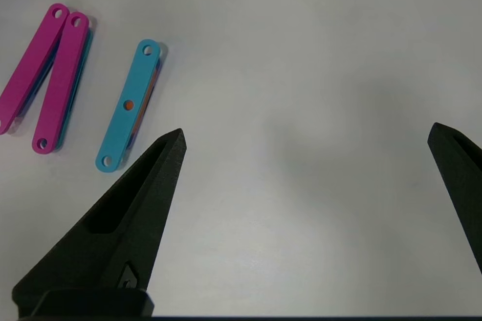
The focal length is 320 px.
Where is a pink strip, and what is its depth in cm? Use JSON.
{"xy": [75, 33], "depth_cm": 27.9}
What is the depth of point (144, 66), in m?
0.270
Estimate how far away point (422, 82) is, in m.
0.263
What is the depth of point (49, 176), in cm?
27.7
